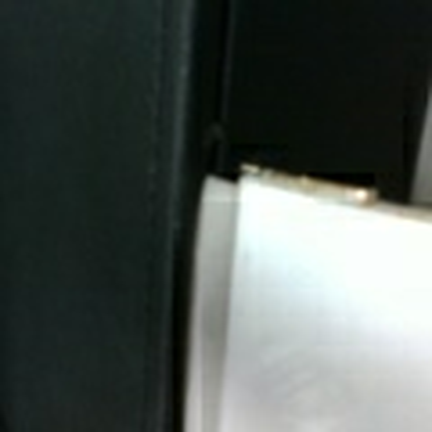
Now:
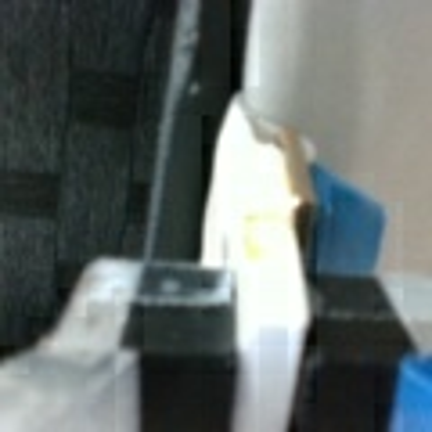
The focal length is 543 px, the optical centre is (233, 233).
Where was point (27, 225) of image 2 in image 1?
out of view
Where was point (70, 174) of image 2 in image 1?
out of view
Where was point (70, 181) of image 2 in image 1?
out of view
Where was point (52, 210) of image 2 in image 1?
out of view
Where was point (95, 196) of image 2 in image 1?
out of view
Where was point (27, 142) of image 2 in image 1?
out of view
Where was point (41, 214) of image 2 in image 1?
out of view
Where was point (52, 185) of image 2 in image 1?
out of view
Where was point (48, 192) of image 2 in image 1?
out of view
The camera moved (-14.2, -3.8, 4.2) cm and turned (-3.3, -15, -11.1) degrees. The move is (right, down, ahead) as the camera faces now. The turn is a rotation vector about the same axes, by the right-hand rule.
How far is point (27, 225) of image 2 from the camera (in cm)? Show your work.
In image 1: out of view, so can't triangulate
Depth: about 31.9 cm
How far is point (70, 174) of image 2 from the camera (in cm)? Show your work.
In image 1: out of view, so can't triangulate
Depth: about 30.7 cm
